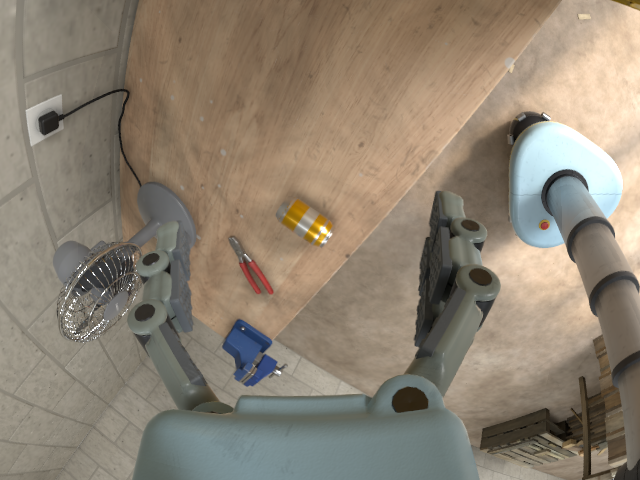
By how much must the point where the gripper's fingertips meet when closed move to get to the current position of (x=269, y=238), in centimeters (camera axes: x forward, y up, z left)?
(48.3, -0.1, 9.7)

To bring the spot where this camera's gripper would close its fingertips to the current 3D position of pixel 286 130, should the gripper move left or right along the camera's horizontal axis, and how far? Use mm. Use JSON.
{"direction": "left", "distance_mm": 47}

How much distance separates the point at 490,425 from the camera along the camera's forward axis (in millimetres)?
2389

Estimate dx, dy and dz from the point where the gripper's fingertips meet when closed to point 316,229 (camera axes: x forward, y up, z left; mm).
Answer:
(361, 14, -1)

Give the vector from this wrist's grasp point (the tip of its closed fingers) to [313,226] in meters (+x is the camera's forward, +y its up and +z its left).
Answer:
(0.360, 0.019, 0.004)

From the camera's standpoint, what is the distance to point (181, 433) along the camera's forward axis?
0.046 metres

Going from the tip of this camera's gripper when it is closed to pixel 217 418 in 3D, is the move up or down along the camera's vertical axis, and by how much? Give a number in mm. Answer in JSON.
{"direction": "down", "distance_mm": 38}

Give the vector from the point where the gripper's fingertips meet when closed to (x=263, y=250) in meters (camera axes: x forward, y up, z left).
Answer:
(0.512, -0.026, 0.115)

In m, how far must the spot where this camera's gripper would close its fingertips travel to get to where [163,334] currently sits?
0.081

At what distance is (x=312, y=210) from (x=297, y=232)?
0.045 meters

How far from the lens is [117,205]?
2.618 feet

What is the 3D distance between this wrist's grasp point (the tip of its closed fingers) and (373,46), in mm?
328

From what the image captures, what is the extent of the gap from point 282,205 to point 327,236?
91 mm

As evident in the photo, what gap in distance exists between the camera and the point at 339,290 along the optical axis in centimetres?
197.6

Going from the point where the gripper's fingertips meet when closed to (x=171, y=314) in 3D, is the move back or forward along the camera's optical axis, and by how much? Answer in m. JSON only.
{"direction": "back", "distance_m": 0.046}

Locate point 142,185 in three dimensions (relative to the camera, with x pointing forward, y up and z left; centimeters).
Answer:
(68.1, 13.7, 44.7)

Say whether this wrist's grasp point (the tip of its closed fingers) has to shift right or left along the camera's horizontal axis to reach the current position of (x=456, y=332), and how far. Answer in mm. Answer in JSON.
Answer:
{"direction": "right", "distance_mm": 41}

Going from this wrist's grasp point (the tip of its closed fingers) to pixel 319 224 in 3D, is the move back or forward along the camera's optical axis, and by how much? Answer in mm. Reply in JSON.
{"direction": "forward", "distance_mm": 362}

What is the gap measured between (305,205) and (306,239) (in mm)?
57

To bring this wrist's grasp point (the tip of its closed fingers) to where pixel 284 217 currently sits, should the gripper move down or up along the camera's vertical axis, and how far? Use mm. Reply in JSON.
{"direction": "up", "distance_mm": 34}
